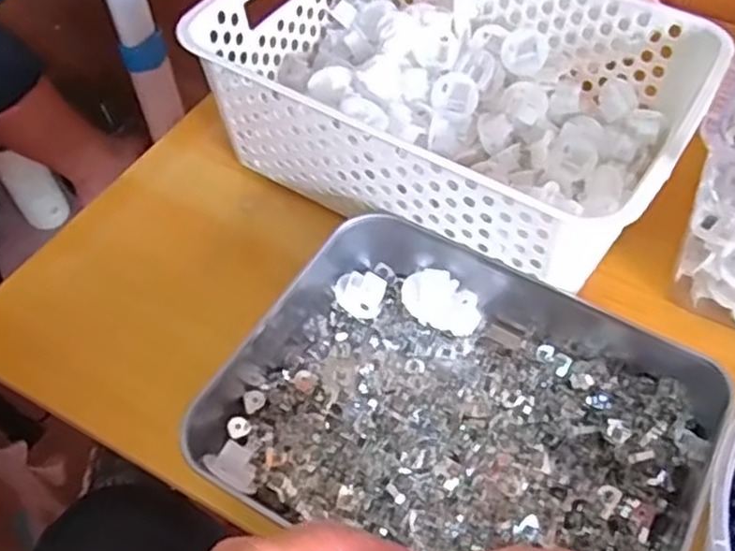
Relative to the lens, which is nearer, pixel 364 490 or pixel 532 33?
pixel 364 490

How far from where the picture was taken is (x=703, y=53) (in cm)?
46.3

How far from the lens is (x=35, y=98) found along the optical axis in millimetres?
1050

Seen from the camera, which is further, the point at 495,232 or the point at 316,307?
the point at 316,307

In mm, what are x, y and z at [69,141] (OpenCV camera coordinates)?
(-461, -206, 1126)

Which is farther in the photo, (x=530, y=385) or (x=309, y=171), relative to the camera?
(x=309, y=171)

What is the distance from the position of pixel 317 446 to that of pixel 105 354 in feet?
0.719

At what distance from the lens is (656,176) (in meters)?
0.378

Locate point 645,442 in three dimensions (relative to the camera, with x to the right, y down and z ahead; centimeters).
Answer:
(15.8, 9.5, 39.2)

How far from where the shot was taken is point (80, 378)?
20.75 inches

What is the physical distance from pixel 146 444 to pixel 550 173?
36.3 centimetres

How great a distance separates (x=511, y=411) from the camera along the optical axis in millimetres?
415

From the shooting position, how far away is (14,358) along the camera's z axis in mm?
501

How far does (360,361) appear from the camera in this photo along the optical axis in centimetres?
43.6

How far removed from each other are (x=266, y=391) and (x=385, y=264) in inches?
4.69

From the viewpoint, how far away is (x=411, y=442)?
0.403 meters

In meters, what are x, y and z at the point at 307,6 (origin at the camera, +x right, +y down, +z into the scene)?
(-0.046, -0.208, 0.559)

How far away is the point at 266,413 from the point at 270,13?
0.973 ft

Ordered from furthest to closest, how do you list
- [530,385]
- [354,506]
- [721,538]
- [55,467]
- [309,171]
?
1. [55,467]
2. [309,171]
3. [530,385]
4. [354,506]
5. [721,538]

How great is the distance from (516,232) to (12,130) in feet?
2.996

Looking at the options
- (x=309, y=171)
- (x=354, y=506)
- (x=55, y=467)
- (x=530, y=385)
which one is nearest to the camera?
(x=354, y=506)

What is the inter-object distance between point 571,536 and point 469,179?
0.200m

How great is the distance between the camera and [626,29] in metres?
0.488
